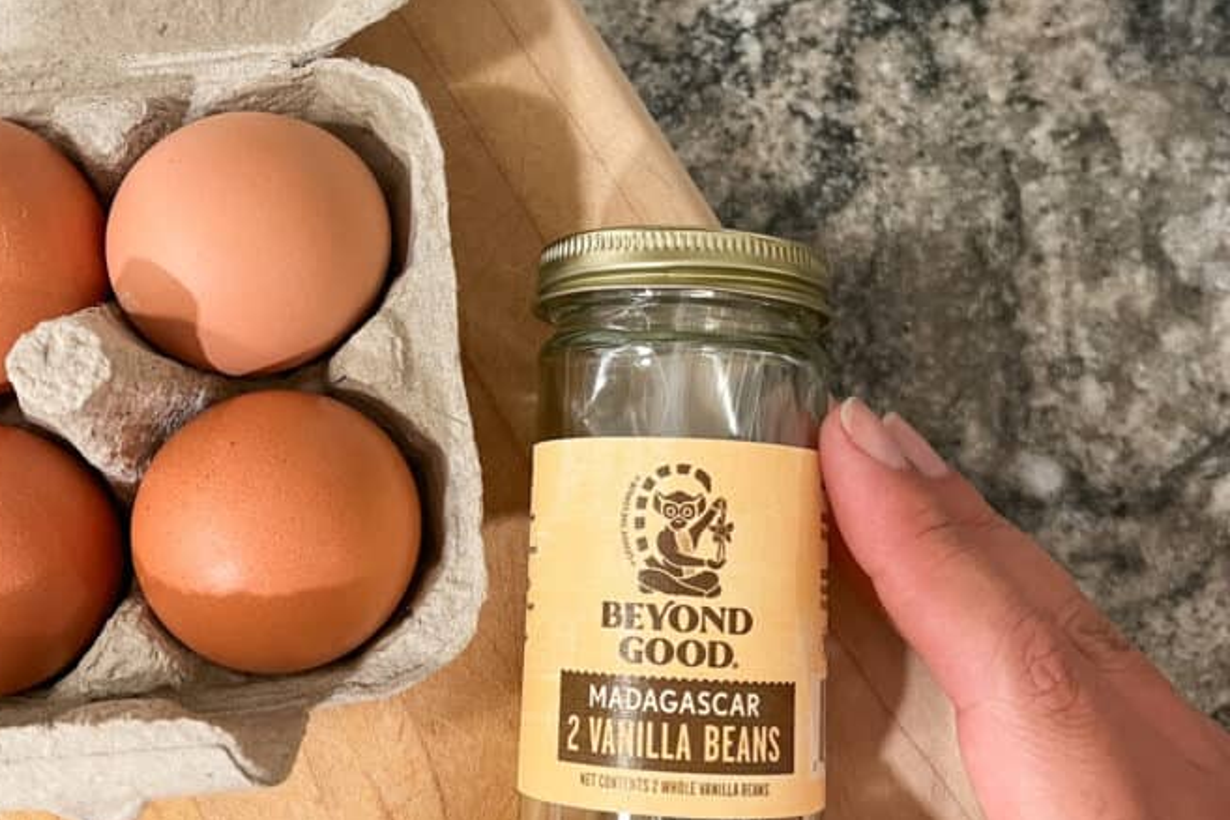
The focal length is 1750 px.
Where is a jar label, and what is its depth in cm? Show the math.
Position in the image: (674, 629)
Opposite edges: (671, 437), (682, 817)
Apparent size = sqrt((682 - 671)^2 + (817 - 437)^2) = 380 px
Real size ≈ 5.5 cm
Depth = focal length * real size / apparent size = 1750 * 5.5 / 380 = 25.3 cm
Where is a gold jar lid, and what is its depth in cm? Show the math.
Position in the image: (686, 263)
Opposite edges: (540, 263), (828, 270)
Apparent size = sqrt((828 - 540)^2 + (270 - 263)^2) = 288 px
Real size ≈ 4.4 cm
Depth = focal length * real size / apparent size = 1750 * 4.4 / 288 = 26.7 cm
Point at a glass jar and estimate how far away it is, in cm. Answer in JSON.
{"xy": [678, 590], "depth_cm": 25.1}
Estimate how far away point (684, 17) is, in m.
0.366
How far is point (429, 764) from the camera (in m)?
0.293
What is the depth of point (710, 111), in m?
0.362
